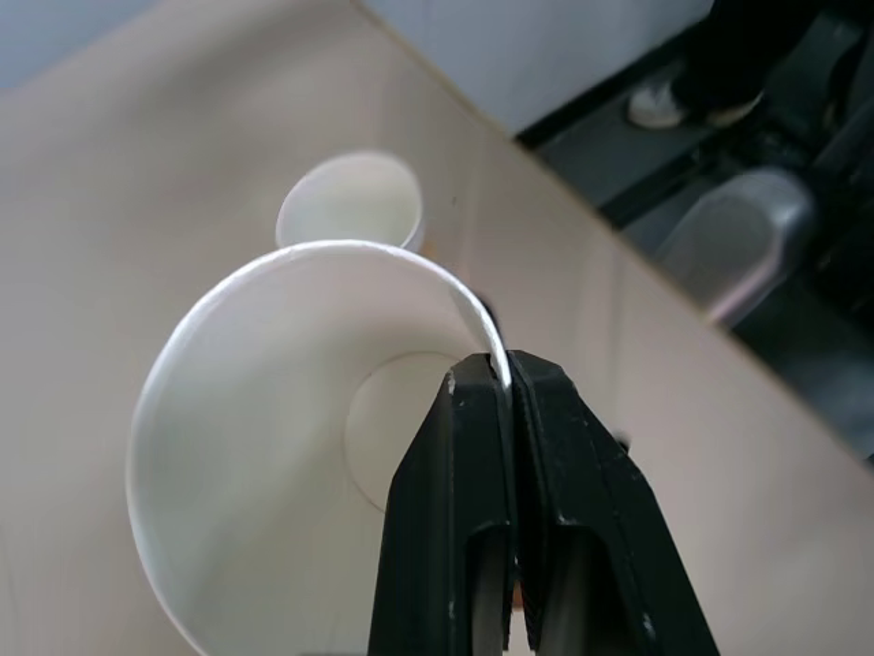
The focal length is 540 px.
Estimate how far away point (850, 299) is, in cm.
39.6
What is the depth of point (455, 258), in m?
0.325
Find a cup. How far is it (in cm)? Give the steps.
Position in the image: (362, 194)
Opposite edges: (287, 197), (420, 203)
Apparent size = sqrt((420 - 287)^2 + (203 - 197)^2) = 133 px
True size: about 6.6 cm
Distance = focal length * true size / apparent size = 540 * 6.6 / 133 = 26.8 cm
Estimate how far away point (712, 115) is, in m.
1.122
